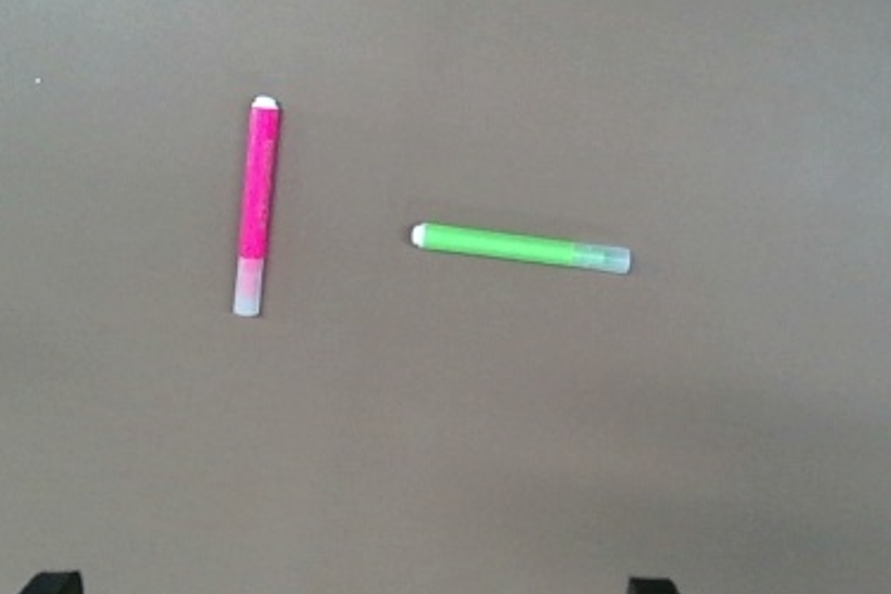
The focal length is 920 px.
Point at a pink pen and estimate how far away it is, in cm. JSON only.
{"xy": [264, 110], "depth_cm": 54.9}
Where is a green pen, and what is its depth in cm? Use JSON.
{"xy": [438, 238], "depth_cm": 56.1}
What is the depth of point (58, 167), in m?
0.56
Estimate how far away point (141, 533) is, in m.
0.60
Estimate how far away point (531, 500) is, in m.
0.59
